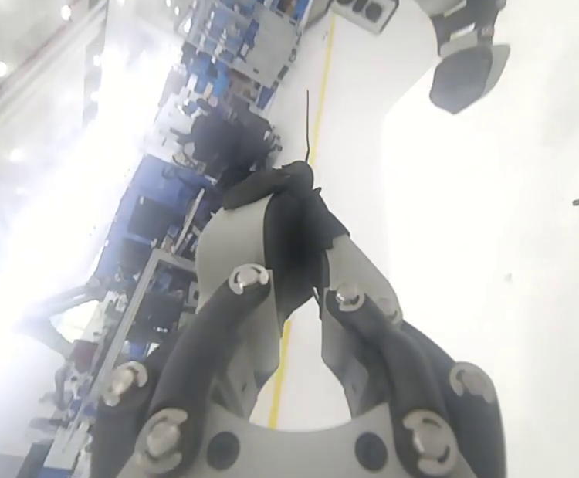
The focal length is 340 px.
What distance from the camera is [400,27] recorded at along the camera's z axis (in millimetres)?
2492

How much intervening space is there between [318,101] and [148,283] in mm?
2594

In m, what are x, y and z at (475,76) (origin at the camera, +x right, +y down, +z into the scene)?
(0.135, -0.118, 0.233)

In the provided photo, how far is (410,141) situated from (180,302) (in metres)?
3.49

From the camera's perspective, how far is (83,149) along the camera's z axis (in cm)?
941.9

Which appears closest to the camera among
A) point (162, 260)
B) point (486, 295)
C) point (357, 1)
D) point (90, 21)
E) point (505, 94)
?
point (357, 1)

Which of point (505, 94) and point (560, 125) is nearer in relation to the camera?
point (560, 125)

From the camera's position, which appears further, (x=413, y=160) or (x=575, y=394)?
(x=413, y=160)

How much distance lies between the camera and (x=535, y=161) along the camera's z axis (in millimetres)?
389

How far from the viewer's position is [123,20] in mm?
8295

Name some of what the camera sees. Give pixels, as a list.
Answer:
- black zip tie [307, 140]

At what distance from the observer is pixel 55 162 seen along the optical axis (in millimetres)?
9478

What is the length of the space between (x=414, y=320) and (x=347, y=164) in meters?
2.12

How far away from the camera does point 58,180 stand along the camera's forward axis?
9636 millimetres

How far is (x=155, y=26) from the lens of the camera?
833.2cm

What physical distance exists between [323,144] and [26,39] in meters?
9.83

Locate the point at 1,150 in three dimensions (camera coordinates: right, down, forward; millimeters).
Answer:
(-7581, -2402, 9207)

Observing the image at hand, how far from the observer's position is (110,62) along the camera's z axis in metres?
8.66
